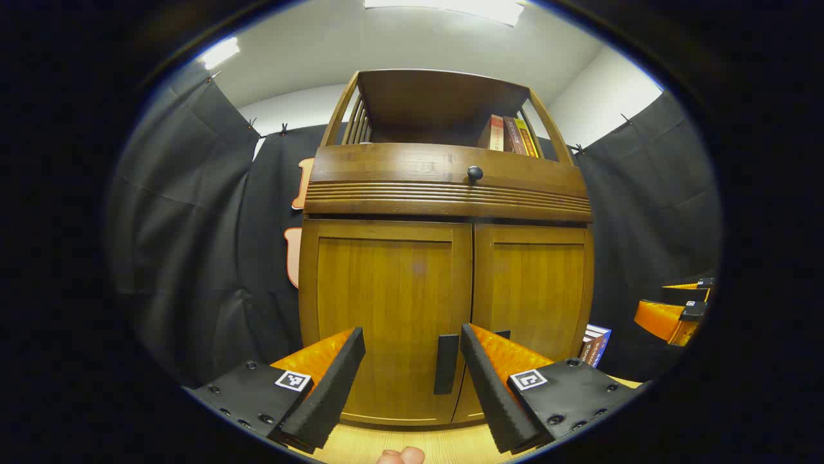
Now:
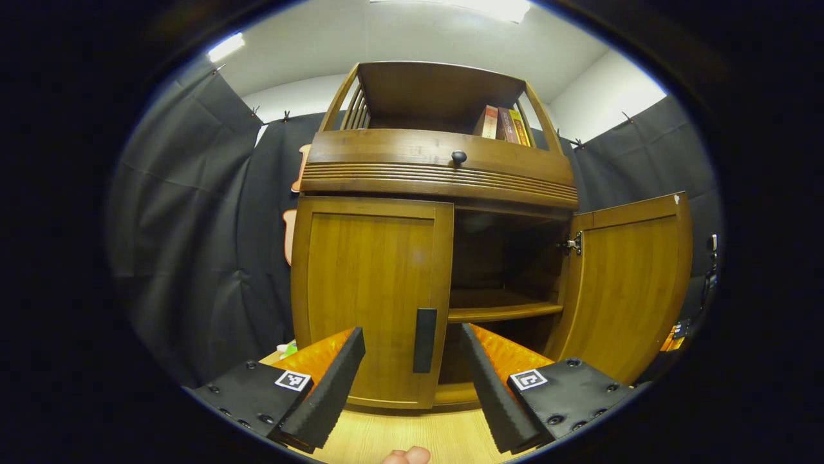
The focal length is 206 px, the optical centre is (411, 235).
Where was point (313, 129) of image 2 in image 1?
[313, 143]
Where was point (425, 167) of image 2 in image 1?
[439, 185]
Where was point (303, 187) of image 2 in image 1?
[308, 209]
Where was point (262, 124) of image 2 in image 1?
[260, 136]
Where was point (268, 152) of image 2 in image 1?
[267, 166]
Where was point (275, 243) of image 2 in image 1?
[277, 261]
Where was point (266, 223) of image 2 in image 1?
[267, 241]
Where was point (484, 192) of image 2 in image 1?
[501, 210]
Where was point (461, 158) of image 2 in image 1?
[477, 175]
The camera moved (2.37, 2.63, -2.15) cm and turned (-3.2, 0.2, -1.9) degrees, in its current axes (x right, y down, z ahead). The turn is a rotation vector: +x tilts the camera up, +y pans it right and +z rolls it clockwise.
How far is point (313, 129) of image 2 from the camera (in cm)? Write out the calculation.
In image 1: (313, 143)
Lens distortion: too large to triangulate
Estimated depth ≈ 91.7 cm
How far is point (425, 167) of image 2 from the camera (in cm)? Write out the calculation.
In image 1: (439, 185)
Lens distortion: too large to triangulate
Estimated depth ≈ 35.2 cm
